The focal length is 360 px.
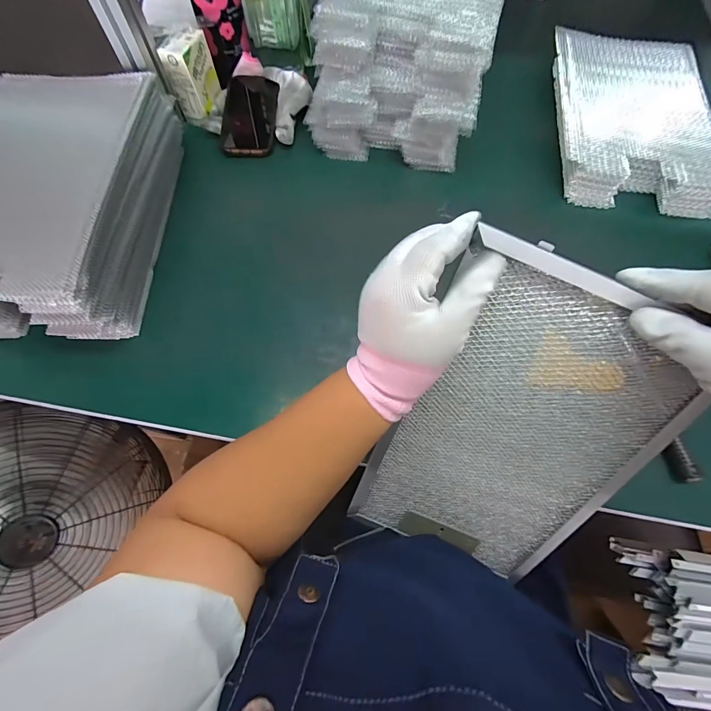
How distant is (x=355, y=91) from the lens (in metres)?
0.477

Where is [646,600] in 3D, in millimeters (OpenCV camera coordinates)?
(395, 332, 493)

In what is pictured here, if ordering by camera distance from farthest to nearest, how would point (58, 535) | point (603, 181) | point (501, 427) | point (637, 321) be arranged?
point (58, 535)
point (603, 181)
point (501, 427)
point (637, 321)

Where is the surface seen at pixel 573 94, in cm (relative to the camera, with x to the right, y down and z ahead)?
(33.3, -40.0, 55.7)

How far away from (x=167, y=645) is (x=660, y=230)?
2.328 feet

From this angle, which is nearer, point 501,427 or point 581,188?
point 501,427

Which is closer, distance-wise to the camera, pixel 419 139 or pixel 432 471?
pixel 432 471

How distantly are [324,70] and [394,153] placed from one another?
0.147 metres

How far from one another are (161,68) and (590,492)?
754 mm

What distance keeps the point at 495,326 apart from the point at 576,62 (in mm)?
605

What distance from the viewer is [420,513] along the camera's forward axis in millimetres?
404

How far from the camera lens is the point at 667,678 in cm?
45.8

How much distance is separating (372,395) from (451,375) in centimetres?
8.6

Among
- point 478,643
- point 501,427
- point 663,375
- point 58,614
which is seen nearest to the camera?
point 58,614

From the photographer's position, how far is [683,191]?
0.507 m

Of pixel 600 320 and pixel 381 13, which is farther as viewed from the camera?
pixel 381 13

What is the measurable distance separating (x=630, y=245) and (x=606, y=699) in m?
0.539

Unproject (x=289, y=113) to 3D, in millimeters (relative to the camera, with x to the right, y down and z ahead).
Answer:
(-105, -387, 582)

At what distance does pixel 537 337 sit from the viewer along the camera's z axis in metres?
0.270

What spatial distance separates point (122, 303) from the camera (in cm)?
43.1

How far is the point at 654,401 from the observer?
0.895 feet

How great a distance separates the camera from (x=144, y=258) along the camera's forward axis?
1.547 ft

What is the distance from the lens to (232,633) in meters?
0.189
